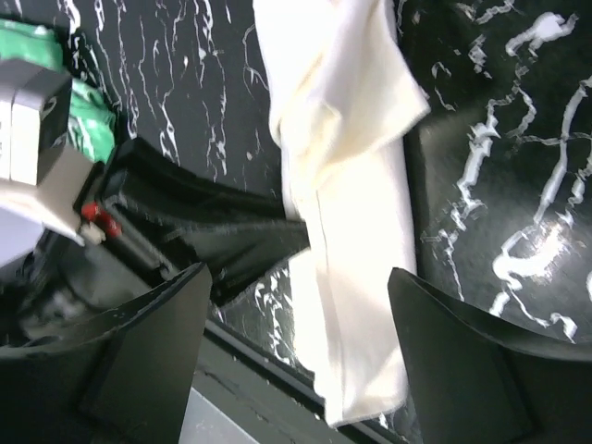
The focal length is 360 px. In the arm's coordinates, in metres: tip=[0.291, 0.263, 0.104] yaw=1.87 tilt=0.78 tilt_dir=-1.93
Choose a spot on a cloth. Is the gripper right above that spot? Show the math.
Cloth: at (346, 94)
Spot straight below the gripper: (380, 215)
Error right in the image ≈ -0.016 m
Error up in the image ≈ 0.064 m
Image right, in the arm's axes = (cos(yaw), sin(yaw)) = (cos(1.87), sin(1.87)) = (-0.295, 0.956)
Image up, in the arm's axes = (-sin(yaw), cos(yaw)) = (-0.956, -0.295)
Move = error right × image right + error up × image up = -0.016 × (-0.295, 0.956) + 0.064 × (-0.956, -0.295) = (-0.056, -0.034) m
Goal = tip + move = (0.291, 0.263) + (-0.056, -0.034) = (0.235, 0.229) m
Distance to move = √((-0.056)² + (-0.034)²) = 0.066 m
Lined up (within 0.02 m)? 0.066 ≥ 0.02, so no
